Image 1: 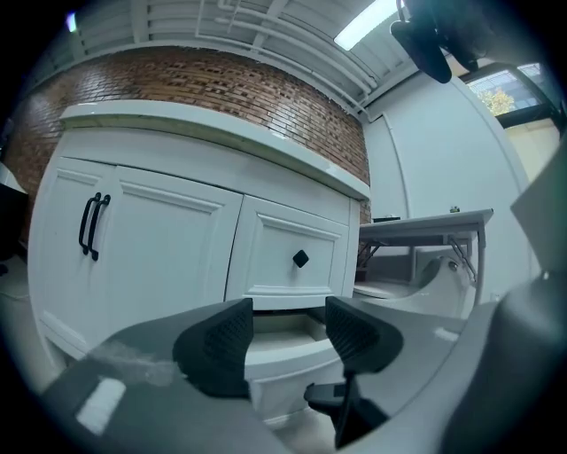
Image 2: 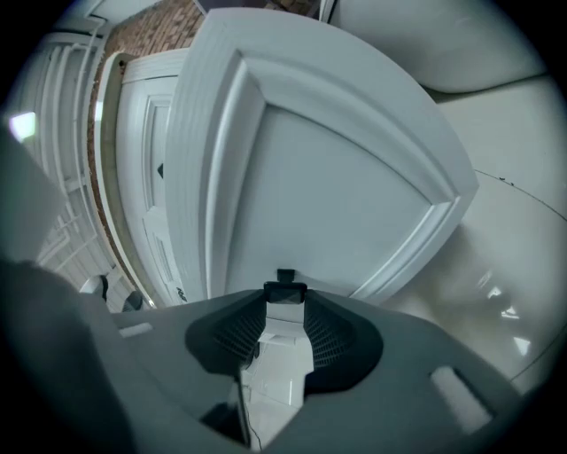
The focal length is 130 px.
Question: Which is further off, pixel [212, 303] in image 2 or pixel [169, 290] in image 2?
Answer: Pixel [169, 290] in image 2.

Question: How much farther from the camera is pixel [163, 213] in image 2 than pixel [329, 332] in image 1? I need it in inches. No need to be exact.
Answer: 5 inches.

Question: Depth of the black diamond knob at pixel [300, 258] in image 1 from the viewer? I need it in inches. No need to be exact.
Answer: About 11 inches.

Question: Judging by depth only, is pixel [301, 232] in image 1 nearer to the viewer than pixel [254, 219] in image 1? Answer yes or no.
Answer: No.

